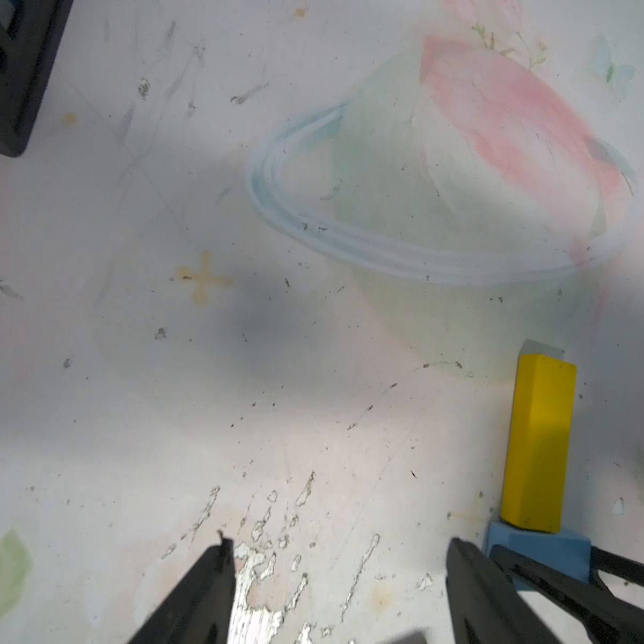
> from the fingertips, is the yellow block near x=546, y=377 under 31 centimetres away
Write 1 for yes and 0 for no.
1
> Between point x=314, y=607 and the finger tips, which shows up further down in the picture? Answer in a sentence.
Point x=314, y=607 is further down in the picture.
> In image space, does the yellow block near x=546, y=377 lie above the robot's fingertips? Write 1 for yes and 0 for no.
1.
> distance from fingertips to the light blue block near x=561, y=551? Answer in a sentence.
Distance from the claw tips to the light blue block near x=561, y=551 is estimated at 6.3 inches.
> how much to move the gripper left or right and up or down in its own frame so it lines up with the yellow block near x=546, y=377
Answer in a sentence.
To center the yellow block near x=546, y=377 on the tool axis, the gripper moves 4.6 inches to the right and 0.9 inches down.
